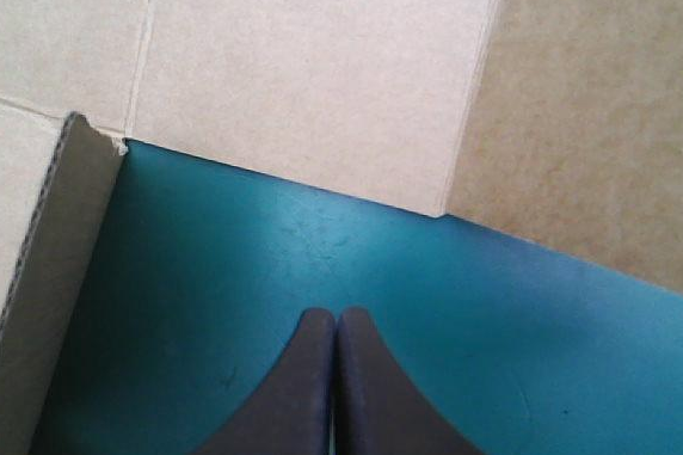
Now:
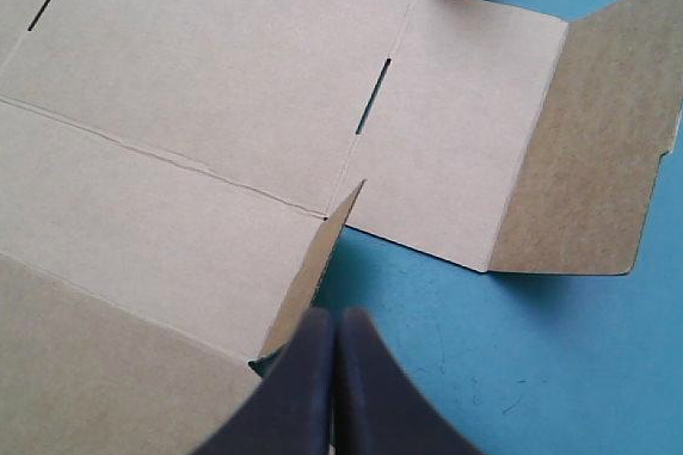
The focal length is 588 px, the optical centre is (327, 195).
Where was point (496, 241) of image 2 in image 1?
[461, 149]
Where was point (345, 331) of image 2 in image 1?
on the gripper
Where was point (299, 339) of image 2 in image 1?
on the gripper
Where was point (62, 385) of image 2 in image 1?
out of view
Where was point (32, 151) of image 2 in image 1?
out of view
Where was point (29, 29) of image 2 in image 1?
out of view
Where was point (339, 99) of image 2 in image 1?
out of view
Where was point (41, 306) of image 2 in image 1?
out of view
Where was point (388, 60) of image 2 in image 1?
out of view
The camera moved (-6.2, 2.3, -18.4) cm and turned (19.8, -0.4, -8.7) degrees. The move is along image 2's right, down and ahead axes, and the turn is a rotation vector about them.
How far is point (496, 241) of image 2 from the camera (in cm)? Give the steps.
In image 1: (461, 149)
Lens distortion: small
Without the rotation = (461, 149) rotated by (-19.8, 0.4, 8.7) degrees = (460, 378)
Parallax in y = 378 − 241 = 137 px
Pixels from centre = 378 − 195 = 183 px
Depth = (focal length × move down − pixels from centre × move ahead) / parallax = (588 × 2.3 − 183 × (-18.4)) / 137 = (1352.4 − (-3367.2)) / 137 = 4719.6 / 137 = 34.4 cm
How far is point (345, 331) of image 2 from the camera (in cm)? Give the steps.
In image 1: it moves with the camera, so can't triangulate
Depth by eye ≈ 10.6 cm
